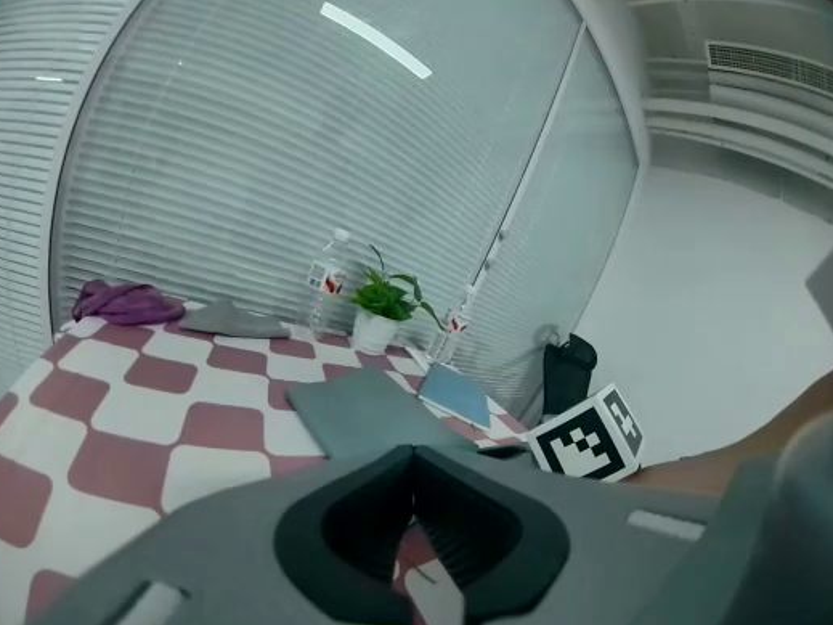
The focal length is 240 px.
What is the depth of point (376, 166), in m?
0.487
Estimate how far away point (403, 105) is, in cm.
44.5
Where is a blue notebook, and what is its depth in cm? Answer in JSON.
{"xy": [446, 388], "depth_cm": 52.5}
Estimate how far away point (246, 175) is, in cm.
36.8
